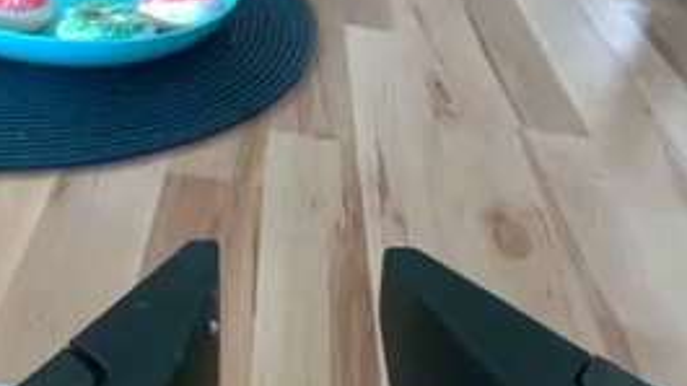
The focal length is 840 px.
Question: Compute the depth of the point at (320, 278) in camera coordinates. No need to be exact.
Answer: 33 centimetres.

